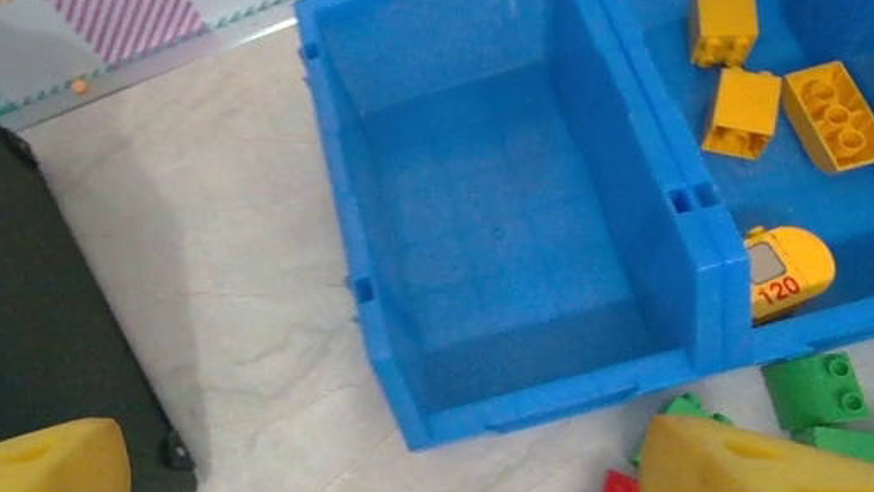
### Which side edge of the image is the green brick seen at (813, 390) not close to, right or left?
Left

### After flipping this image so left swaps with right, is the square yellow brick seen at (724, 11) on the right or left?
Left

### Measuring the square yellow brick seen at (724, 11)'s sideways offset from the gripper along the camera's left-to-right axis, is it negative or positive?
Positive

